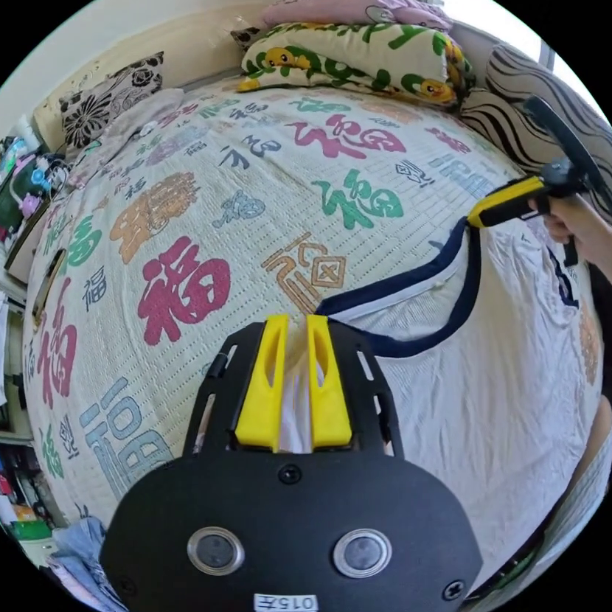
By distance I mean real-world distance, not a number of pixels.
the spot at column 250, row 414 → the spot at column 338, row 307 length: 12.2 cm.
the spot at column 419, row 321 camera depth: 16.6 cm.
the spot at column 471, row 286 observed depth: 17.5 cm.
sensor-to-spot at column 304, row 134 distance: 28.2 cm.
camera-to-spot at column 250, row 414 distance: 6.5 cm.
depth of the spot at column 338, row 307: 17.1 cm.
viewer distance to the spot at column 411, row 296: 17.3 cm.
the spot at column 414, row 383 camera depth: 14.8 cm.
